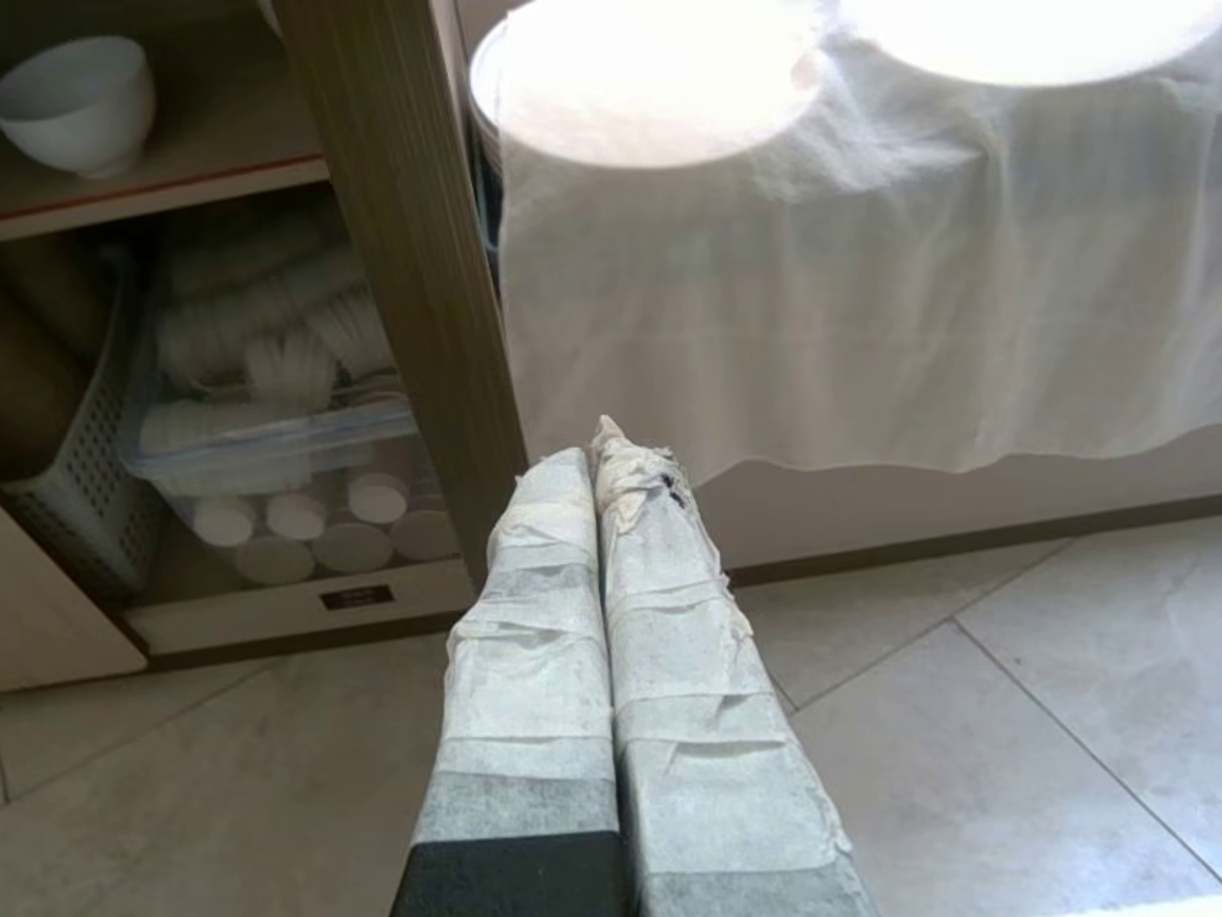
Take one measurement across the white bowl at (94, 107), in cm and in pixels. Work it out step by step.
True size ≈ 10.7 cm
Edge pixels: (3, 131), (153, 92)
Size in pixels = sqrt((153 - 3)^2 + (131 - 92)^2) = 155 px
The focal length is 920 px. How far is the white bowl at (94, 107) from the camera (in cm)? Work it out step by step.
Distance from the camera = focal length * true size / size in pixels = 920 * 10.7 / 155 = 63.5 cm
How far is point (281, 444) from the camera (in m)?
0.784
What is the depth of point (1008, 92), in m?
0.584
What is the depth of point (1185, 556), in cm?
92.2
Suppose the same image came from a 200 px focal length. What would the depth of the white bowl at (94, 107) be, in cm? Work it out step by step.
Distance from the camera = focal length * true size / size in pixels = 200 * 10.7 / 155 = 13.8 cm
